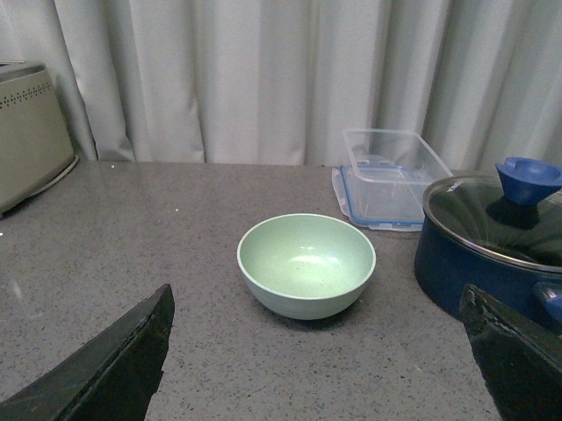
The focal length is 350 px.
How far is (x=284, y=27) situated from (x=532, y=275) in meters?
0.494

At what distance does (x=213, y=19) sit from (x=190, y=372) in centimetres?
52.4

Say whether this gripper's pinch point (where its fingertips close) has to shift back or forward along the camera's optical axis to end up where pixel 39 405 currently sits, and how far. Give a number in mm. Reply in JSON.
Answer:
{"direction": "back", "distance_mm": 41}

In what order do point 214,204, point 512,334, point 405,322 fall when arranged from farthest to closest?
1. point 214,204
2. point 405,322
3. point 512,334

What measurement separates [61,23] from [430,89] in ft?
2.039

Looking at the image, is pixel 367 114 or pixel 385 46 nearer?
pixel 385 46

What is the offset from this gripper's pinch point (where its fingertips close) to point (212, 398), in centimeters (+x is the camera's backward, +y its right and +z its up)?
(-17.5, -6.3, -12.4)

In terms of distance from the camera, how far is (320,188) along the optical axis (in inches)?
23.68

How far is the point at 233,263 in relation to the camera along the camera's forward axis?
1.396 ft

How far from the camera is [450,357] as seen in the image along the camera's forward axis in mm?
311

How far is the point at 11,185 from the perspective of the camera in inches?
20.33

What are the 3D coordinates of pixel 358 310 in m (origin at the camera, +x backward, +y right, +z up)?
(-0.358, 0.079, -0.099)

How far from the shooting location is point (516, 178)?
12.57 inches

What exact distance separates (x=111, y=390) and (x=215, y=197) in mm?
509

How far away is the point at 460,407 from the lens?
271mm

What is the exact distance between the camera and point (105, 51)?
58.3cm

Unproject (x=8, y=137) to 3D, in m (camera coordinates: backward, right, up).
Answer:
(-0.506, -0.399, 0.114)

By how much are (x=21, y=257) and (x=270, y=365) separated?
13.96 inches

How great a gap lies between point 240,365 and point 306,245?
16.0cm

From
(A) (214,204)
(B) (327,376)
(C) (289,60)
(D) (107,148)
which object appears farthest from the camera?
(D) (107,148)

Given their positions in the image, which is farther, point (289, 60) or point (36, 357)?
point (289, 60)

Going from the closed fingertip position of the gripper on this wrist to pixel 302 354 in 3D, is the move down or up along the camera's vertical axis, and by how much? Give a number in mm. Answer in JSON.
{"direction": "down", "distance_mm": 103}

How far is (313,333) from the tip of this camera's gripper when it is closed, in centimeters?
25.1

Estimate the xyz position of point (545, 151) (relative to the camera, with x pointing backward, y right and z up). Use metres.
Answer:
(-0.639, 0.488, 0.118)

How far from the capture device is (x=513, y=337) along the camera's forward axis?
0.079 meters

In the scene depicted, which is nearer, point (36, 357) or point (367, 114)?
point (36, 357)

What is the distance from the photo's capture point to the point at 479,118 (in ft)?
2.092
